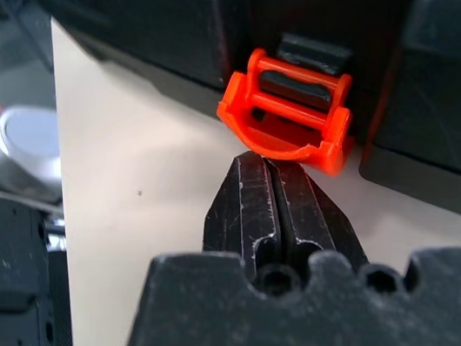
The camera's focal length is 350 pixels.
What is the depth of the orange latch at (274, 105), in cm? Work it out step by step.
True size ≈ 2.8 cm
Edges: (225, 91), (348, 128)
Apparent size = sqrt((348 - 225)^2 + (128 - 91)^2) = 128 px
Distance = focal length * true size / apparent size = 350 * 2.8 / 128 = 7.7 cm
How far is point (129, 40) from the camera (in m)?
0.10
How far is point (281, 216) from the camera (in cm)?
7.0
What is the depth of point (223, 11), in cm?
7.3
